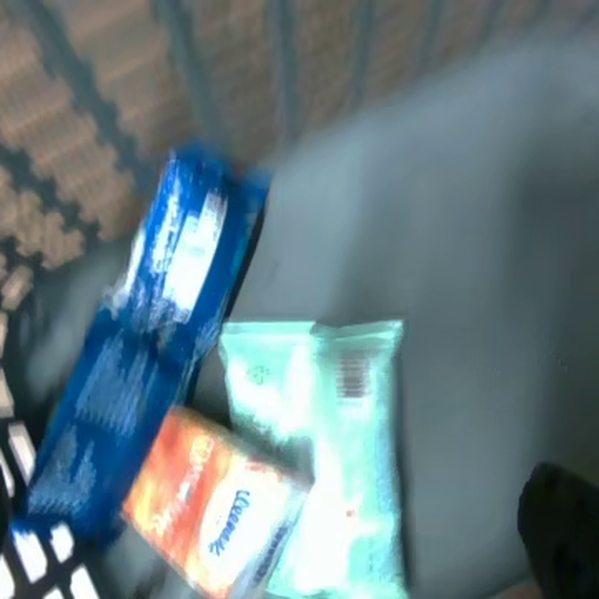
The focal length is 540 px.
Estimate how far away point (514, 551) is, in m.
0.249
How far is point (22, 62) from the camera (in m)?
0.154
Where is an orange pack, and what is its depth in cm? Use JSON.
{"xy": [213, 504], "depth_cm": 21.4}
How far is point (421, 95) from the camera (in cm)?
28.3
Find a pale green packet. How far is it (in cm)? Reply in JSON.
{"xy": [310, 371], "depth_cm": 24.7}
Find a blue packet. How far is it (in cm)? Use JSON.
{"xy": [153, 330], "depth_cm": 26.0}
